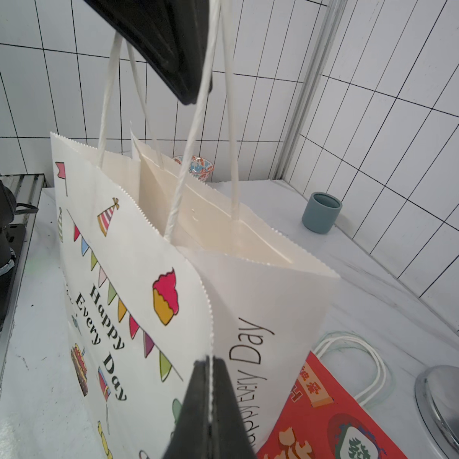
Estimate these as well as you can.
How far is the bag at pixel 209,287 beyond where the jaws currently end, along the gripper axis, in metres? Approx. 0.025 metres
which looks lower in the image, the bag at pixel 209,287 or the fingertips The fingertips
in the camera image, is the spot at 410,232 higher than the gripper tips Yes
